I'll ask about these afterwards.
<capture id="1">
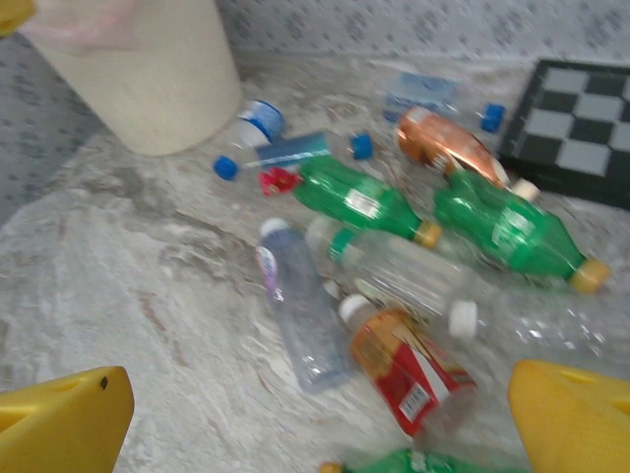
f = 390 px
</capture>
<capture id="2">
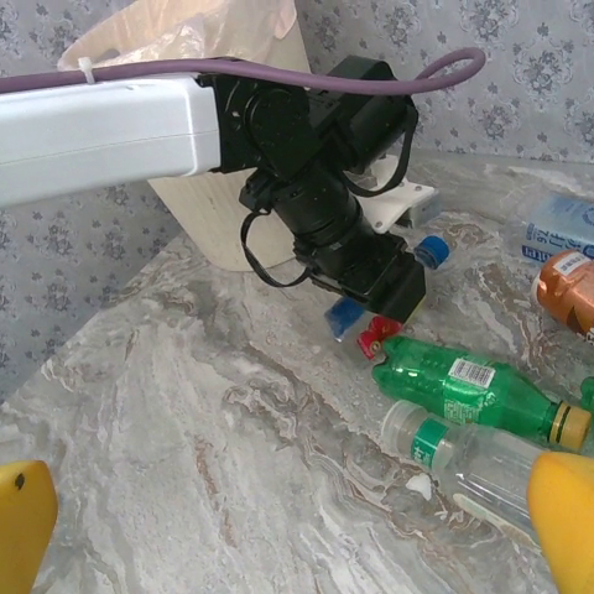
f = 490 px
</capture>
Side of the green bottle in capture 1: right.
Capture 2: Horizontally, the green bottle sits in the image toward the right.
